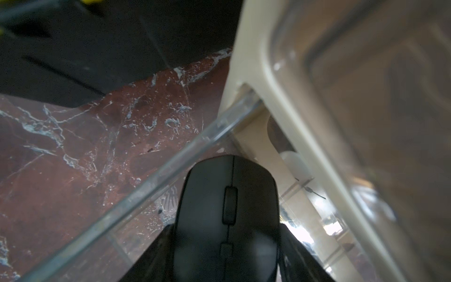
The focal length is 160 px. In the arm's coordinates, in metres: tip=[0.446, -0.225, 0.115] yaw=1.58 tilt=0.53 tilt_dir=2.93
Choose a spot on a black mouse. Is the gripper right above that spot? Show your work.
Black mouse: at (227, 195)
Spot straight below the gripper: (225, 229)
Offset right in the image ≈ 0.000 m
Offset up in the image ≈ 0.022 m
Image right, in the arm's axes = (cos(yaw), sin(yaw)) = (cos(1.58), sin(1.58)) = (-0.009, 1.000)
Image up, in the arm's axes = (-sin(yaw), cos(yaw)) = (-1.000, -0.009)
Move = offset right * image right + offset up * image up = 0.000 * (-0.009, 1.000) + 0.022 * (-1.000, -0.009) = (-0.022, 0.000) m
Goal = tip + move = (0.446, -0.225) + (-0.022, 0.000) = (0.424, -0.225) m
Distance to move = sqrt((-0.022)^2 + 0.000^2) = 0.022 m
Lined up (within 0.02 m)? 0.022 >= 0.02, so no
